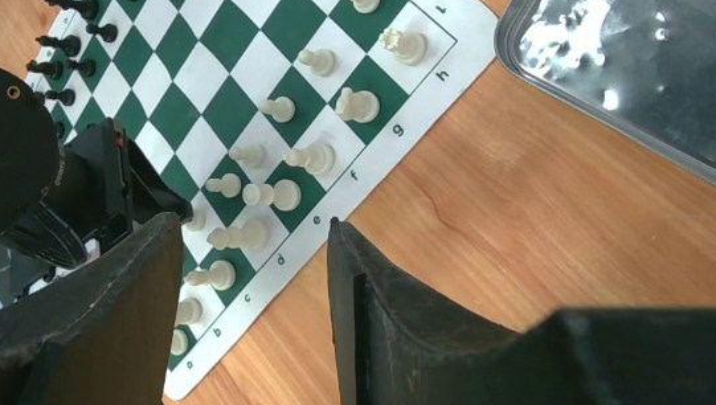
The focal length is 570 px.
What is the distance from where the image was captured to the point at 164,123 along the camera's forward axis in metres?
0.40

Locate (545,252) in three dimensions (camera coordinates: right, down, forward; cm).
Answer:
(8.6, 2.2, 28.2)

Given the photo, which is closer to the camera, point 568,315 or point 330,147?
point 568,315

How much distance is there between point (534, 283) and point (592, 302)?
0.98 inches

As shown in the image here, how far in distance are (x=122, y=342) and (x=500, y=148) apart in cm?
23.4

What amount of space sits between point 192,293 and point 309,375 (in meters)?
0.10

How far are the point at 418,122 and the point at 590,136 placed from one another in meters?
0.08

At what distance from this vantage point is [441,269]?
0.31 metres

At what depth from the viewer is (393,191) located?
318mm

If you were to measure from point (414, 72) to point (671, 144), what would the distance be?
122mm

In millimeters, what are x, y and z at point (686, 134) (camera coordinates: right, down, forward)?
(133, -29, 251)

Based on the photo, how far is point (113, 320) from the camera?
0.271ft

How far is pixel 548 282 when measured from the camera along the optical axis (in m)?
0.28

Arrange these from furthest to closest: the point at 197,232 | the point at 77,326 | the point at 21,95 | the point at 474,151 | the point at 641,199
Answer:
the point at 197,232, the point at 474,151, the point at 641,199, the point at 21,95, the point at 77,326

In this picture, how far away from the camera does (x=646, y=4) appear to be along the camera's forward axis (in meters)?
0.26

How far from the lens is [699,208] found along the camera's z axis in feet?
0.83

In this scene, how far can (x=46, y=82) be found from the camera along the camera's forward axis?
0.48 m

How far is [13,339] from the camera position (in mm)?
68

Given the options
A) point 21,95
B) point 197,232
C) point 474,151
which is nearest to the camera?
point 21,95

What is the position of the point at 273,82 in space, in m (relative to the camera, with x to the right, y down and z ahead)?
(-0.054, -0.076, 0.354)

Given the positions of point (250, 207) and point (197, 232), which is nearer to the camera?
point (250, 207)

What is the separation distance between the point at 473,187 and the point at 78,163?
0.20 m

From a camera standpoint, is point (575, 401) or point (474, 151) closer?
point (575, 401)
